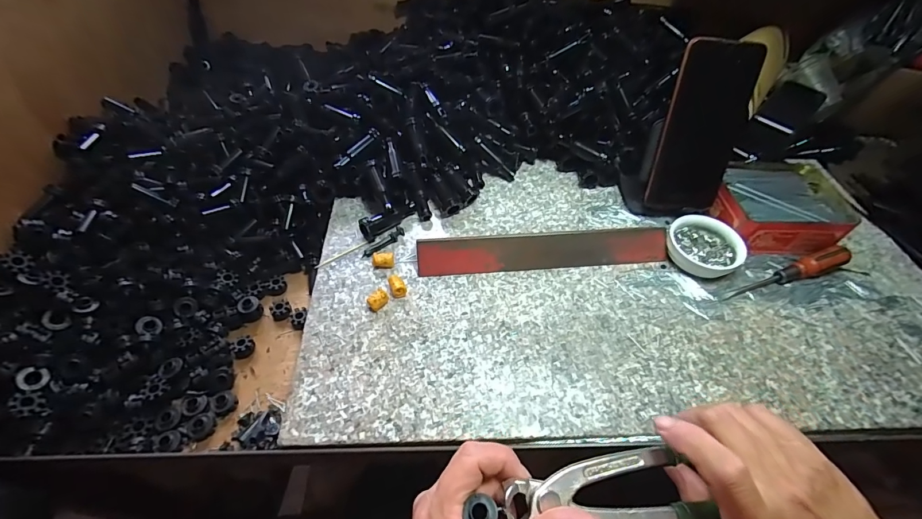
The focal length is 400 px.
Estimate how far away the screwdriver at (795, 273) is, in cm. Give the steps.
Edges: (721, 299), (851, 252)
Physical size parallel to the image plane: about 13.7 cm
Size in pixels = sqrt((851 - 721)^2 + (299 - 252)^2) = 138 px
Distance = focal length * physical size / size in pixels = 400 * 13.7 / 138 = 39.7 cm
